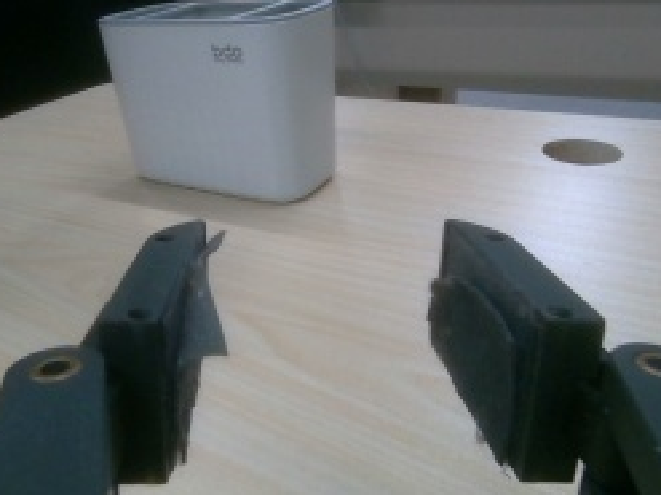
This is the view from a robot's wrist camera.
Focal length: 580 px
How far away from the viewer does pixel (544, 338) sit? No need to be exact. Roughly 7 cm
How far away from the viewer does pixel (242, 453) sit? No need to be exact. Roughly 20 cm
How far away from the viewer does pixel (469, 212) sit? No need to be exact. Roughly 35 cm
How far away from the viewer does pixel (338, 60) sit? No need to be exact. Roughly 178 cm
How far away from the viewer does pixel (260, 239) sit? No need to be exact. Roughly 33 cm
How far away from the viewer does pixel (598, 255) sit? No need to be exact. Roughly 30 cm
